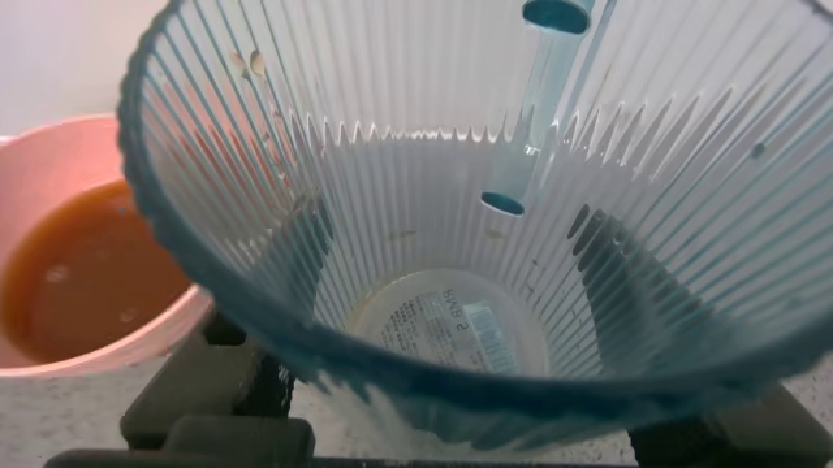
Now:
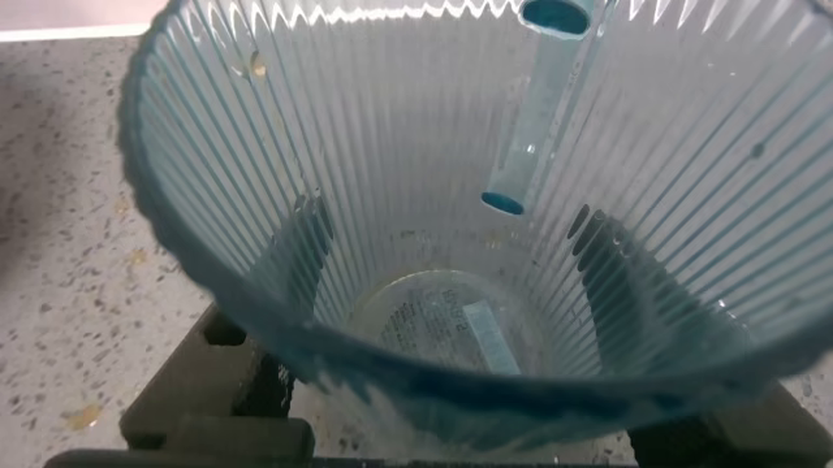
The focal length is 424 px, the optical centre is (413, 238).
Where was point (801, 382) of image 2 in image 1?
hidden
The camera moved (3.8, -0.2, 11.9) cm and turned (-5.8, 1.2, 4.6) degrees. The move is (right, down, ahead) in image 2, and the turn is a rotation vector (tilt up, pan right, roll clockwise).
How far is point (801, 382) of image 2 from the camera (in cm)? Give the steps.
In image 1: hidden, so can't triangulate
Estimated depth ≈ 14.9 cm
